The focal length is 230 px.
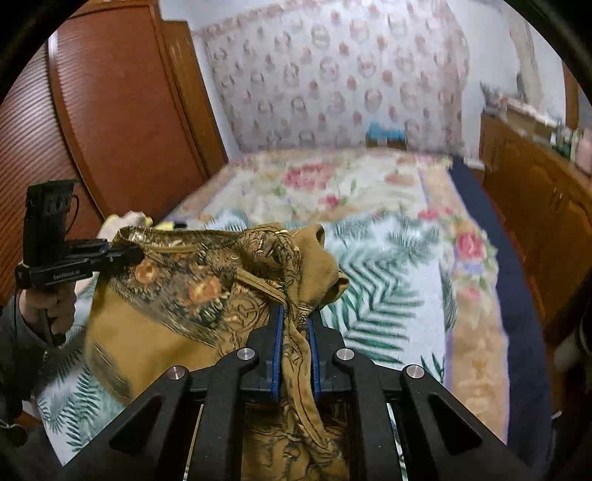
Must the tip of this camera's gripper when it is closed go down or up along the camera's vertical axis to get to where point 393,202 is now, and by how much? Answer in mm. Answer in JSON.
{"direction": "up", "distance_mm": 232}

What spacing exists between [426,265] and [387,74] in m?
1.624

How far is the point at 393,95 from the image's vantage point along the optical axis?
4.485 ft

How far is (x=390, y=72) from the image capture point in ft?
4.065

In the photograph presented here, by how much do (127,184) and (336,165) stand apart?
3.465ft

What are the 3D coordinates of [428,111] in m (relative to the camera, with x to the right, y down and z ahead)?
(1.068, -1.115, 1.327)

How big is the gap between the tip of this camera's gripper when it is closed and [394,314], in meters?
0.411

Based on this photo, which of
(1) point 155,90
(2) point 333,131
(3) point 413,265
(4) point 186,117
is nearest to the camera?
(3) point 413,265

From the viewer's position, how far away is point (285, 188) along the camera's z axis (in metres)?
1.048

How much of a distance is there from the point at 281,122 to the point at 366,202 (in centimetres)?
143.9

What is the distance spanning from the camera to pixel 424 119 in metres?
1.391

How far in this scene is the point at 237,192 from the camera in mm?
1089

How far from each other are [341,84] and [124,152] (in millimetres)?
1611

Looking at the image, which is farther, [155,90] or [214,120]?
[214,120]

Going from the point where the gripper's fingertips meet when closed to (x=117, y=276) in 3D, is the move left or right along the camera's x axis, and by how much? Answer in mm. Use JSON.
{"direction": "left", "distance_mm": 200}

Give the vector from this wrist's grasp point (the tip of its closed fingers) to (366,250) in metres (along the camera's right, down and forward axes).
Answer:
(0.201, -0.043, 0.483)

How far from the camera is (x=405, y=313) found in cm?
45.7

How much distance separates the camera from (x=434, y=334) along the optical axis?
40.7cm

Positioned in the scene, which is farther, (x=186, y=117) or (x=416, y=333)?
(x=186, y=117)

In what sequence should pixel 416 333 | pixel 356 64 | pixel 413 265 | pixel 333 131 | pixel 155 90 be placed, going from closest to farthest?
pixel 416 333 < pixel 413 265 < pixel 155 90 < pixel 356 64 < pixel 333 131

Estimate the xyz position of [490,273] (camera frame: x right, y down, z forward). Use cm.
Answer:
(57.6, 6.3, 48.6)

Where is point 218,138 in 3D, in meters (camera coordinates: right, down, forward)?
(-0.700, -1.066, 1.872)

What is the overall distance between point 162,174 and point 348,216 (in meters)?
0.954

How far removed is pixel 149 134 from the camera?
2.889ft

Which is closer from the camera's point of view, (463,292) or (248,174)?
(463,292)

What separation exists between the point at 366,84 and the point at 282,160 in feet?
3.274

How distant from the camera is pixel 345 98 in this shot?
1.522 metres
